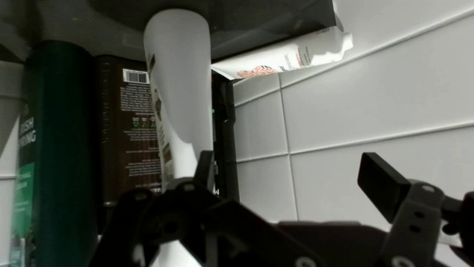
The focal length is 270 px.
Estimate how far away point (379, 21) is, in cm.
23.2
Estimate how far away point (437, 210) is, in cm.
9.4
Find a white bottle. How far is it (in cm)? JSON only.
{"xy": [315, 49], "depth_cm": 23.0}
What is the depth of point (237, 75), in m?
0.285
